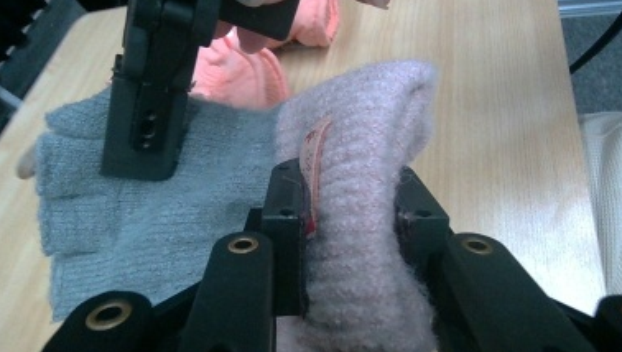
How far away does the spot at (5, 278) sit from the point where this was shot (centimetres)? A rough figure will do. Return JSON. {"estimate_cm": 32}
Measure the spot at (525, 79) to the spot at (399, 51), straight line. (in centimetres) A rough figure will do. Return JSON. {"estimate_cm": 10}
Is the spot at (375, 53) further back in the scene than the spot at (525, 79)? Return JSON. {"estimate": true}
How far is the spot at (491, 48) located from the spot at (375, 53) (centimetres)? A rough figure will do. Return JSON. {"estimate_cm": 9}
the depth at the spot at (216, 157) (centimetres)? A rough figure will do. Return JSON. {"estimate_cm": 13}
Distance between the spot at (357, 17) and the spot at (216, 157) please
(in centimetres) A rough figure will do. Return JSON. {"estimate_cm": 28}
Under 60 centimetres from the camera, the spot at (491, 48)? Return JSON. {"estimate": true}
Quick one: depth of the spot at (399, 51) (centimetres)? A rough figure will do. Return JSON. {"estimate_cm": 32}
